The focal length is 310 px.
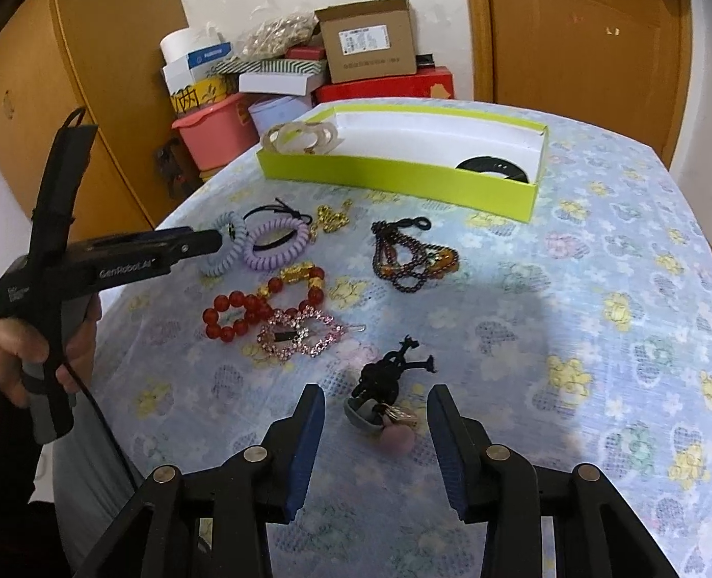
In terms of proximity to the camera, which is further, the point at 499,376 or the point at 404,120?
the point at 404,120

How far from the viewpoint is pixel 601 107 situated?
71.0 cm

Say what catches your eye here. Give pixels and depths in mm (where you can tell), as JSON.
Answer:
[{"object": "gold chain", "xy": [333, 218]}, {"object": "red bead bracelet", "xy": [254, 305]}, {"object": "black knotted charm", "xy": [376, 376], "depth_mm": 138}, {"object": "pink rhinestone clip", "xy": [299, 335], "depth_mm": 170}, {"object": "dark bead bracelet", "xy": [411, 264]}]

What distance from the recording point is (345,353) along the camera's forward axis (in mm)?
163

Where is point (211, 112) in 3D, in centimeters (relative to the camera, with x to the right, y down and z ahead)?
(-42.1, -51.9, 73.6)

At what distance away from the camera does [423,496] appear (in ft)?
0.353

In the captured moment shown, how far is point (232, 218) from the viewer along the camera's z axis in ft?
0.778

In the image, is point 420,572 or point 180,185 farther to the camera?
point 180,185

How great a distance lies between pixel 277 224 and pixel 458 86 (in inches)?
38.01

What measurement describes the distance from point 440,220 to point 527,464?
7.33 inches

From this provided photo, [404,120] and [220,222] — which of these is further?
[404,120]

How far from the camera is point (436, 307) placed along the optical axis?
0.171m

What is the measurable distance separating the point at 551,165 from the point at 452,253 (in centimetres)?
19.0

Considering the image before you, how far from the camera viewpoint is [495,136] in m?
0.295

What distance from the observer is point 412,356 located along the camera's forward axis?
0.154 m

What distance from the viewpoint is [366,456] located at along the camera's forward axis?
0.125 m

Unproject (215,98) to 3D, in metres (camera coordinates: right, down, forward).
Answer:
(-0.423, -0.575, 0.742)

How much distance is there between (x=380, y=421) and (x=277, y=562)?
8.2cm
